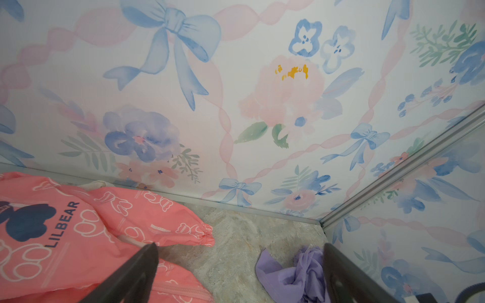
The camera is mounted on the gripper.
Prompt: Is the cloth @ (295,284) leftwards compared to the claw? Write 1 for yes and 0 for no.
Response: 0

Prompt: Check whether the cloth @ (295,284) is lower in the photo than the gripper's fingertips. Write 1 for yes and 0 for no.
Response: 1.

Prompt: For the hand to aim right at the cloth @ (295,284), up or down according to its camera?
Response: Down.

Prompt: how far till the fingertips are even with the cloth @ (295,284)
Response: 18.4 centimeters.

